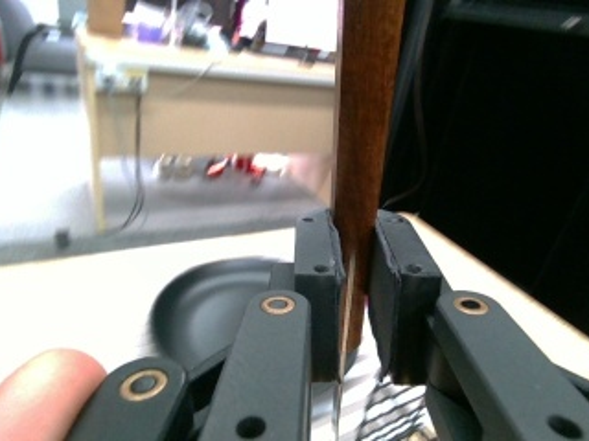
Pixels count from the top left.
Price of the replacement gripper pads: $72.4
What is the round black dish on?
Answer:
A white table
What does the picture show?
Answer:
A dark gripper holds an upright brown wooden piece above a white table with a round black pan or dish, with a desk in the blurry background.
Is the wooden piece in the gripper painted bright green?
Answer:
No, the wooden piece in the gripper is brown.
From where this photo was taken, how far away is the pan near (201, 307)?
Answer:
Roughly 0.43 m from the viewpoint.
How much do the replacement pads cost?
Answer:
$72.4
